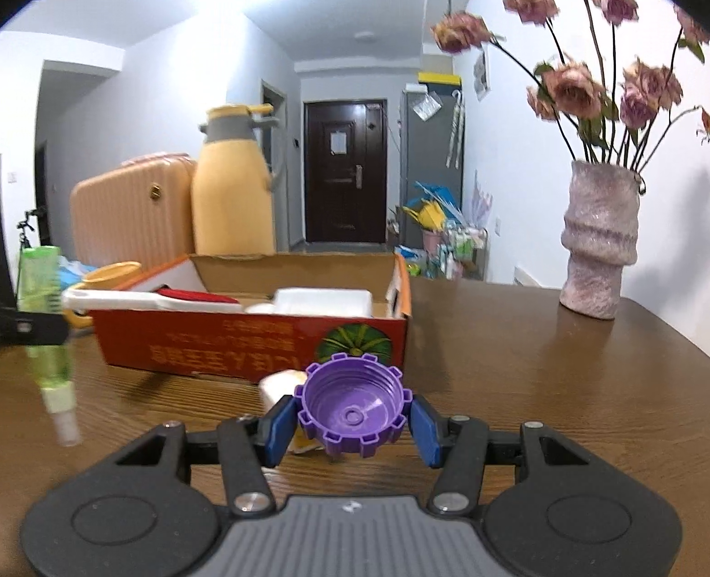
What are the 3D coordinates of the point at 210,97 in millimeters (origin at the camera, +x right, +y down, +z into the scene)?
(-1221, -1677, 2384)

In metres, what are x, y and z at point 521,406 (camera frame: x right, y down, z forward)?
(0.141, 0.096, 0.249)

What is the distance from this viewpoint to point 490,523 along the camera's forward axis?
0.145ft

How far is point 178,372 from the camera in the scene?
287 millimetres

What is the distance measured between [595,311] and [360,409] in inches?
18.62

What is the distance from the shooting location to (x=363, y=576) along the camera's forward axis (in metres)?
0.034

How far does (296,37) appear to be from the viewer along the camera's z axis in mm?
3117

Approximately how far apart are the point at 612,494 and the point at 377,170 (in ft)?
15.529

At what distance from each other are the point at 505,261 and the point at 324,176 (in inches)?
138.79

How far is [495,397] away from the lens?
264 mm

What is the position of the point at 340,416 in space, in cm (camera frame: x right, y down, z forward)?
(-0.6, 5.5, 13.9)

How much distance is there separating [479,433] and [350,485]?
0.129m

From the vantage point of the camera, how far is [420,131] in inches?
107.99

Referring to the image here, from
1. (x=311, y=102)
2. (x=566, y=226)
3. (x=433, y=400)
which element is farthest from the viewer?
(x=311, y=102)

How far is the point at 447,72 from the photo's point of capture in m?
3.022

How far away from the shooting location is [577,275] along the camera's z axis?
1.484ft

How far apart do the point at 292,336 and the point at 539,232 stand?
123.3cm

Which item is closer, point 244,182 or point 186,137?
point 244,182

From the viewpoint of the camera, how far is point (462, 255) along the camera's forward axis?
1.909 metres

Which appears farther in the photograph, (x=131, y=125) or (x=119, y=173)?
(x=131, y=125)

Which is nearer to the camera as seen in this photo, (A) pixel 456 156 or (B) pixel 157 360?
(B) pixel 157 360

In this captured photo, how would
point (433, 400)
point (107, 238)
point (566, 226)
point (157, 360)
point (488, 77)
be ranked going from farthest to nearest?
point (488, 77), point (107, 238), point (566, 226), point (157, 360), point (433, 400)

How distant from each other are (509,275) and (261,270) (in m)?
1.368
